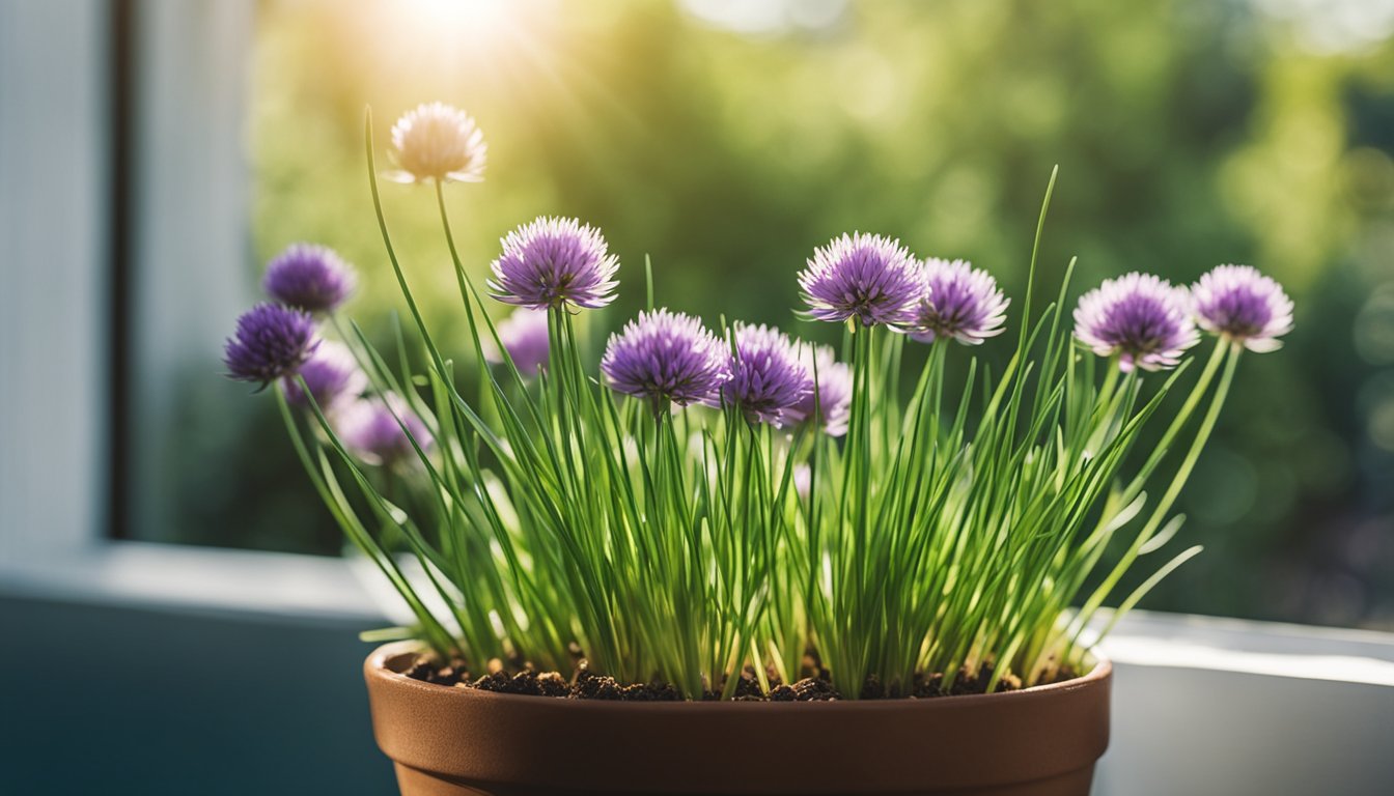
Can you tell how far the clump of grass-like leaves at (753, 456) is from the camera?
Roughly 443 mm from the viewpoint.
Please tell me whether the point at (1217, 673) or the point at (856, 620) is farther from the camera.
The point at (1217, 673) is further.
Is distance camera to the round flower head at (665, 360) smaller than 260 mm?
no
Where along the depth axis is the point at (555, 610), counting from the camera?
468 mm.
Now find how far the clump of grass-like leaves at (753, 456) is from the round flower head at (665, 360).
Looks like 55 mm.
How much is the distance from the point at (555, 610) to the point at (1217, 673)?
Close to 210 mm.
